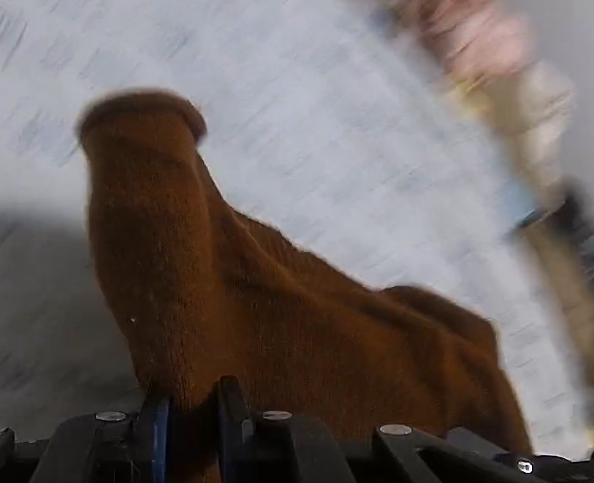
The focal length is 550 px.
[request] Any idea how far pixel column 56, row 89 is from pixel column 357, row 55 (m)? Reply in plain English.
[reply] Roughly 0.461 m in a straight line.
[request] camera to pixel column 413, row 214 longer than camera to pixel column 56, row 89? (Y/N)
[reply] Y
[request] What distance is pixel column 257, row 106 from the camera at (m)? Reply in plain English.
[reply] 0.430 m or so.
